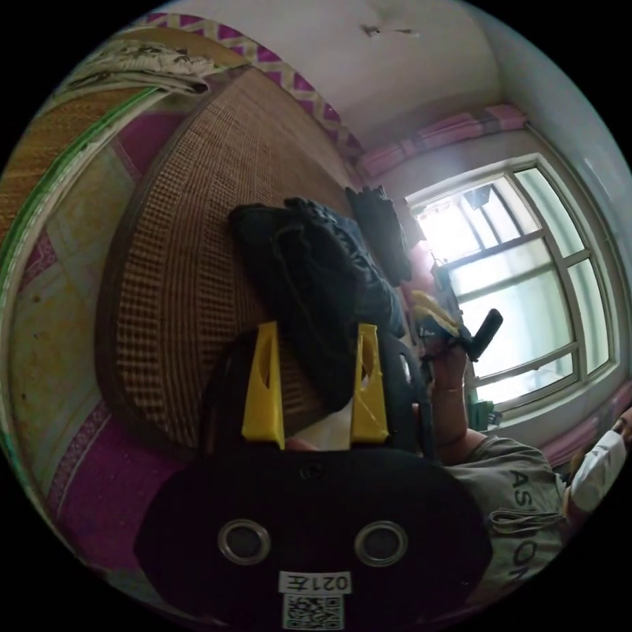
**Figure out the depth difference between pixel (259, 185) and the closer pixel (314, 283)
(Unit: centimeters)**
6.1

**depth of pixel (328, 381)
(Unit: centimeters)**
19.4

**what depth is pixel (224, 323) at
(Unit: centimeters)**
14.6

